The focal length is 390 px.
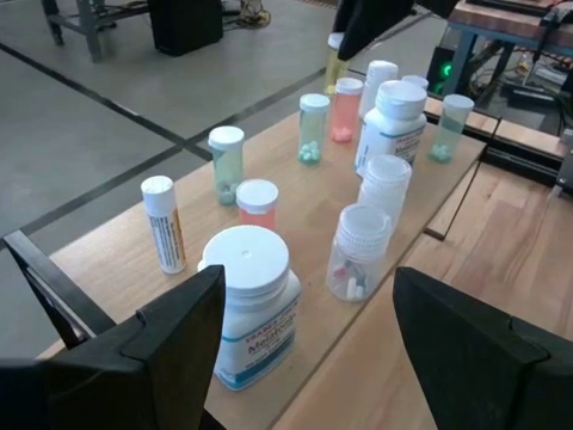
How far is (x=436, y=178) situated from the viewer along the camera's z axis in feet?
1.212

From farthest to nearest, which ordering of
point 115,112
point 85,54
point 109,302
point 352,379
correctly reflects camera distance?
point 85,54 → point 115,112 → point 352,379 → point 109,302

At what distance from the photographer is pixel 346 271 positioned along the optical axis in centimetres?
24.9

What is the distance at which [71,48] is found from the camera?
3.153 meters

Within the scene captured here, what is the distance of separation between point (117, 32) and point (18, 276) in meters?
2.795

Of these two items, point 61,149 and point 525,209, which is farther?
point 61,149

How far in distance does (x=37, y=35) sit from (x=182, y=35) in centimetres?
138.0

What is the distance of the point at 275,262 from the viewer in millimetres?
172

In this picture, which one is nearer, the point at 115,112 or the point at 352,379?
the point at 352,379

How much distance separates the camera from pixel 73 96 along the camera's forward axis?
254.4cm

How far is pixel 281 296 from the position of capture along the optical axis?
0.596 feet

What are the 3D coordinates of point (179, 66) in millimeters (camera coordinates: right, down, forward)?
(-829, -1151, 2984)

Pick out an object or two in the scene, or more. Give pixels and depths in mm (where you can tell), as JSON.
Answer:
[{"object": "dozen small medicine bottles", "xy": [367, 196]}, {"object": "blue-and-white label", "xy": [259, 343], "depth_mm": 188}]

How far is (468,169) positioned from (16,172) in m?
2.184

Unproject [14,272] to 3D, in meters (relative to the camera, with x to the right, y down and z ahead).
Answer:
(-1.047, 0.223, 1.461)

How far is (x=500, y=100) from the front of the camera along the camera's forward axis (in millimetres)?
2456

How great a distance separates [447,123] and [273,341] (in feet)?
0.914

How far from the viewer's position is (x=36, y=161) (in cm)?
198.6
